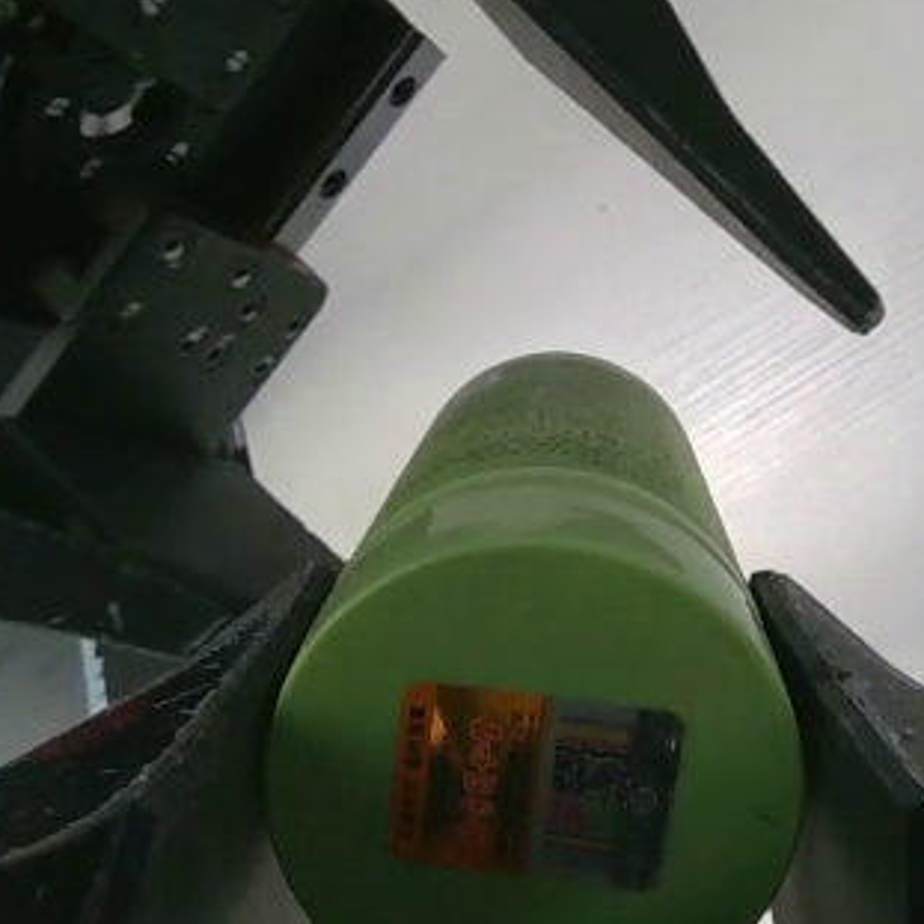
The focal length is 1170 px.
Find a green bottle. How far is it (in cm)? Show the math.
Pixel: (536, 765)
Edge pixels: (270, 799), (757, 617)
Size in pixels = √((757 − 270)² + (799 − 617)²) = 520 px
Actual size ≈ 4.7 cm
Distance from the camera = focal length × actual size ÷ size in pixels = 1170 × 4.7 ÷ 520 = 10.6 cm
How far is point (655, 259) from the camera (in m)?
0.493
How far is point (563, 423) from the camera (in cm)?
14.2
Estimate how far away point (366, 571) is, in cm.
10.4
